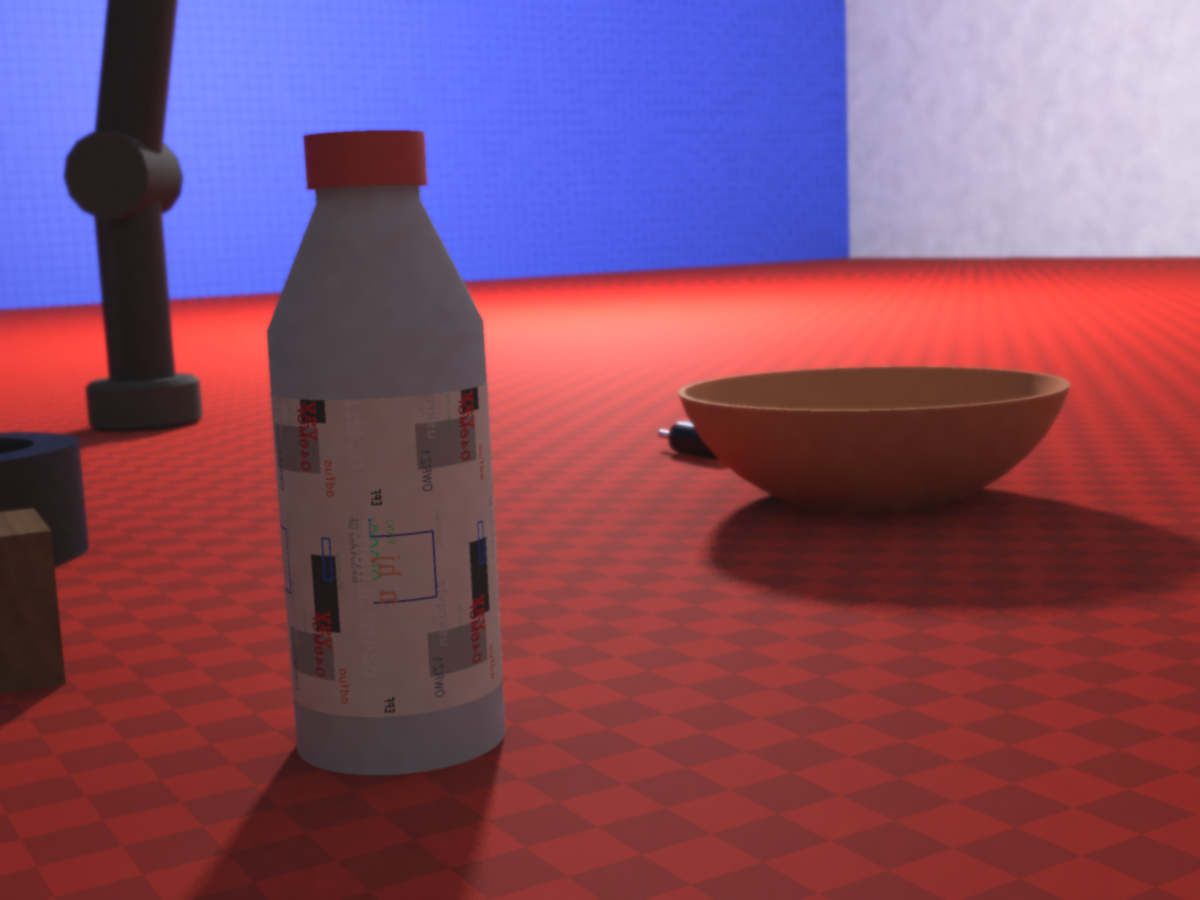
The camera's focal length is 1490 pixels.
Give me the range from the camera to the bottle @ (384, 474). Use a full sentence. The camera's distance to the bottle @ (384, 474) comes out to 358 millimetres.
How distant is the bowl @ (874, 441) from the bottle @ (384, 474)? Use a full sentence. A string stretched from the bottle @ (384, 474) to the bowl @ (874, 441) would measure 309 millimetres.
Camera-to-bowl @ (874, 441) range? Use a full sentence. The camera sees the bowl @ (874, 441) at a depth of 619 millimetres.
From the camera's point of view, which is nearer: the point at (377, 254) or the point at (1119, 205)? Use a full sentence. When the point at (377, 254) and the point at (1119, 205) are compared by distance to the camera, the closer is the point at (377, 254).
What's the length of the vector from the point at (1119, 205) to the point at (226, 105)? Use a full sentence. A string stretched from the point at (1119, 205) to the point at (226, 105) would measure 2172 millimetres.
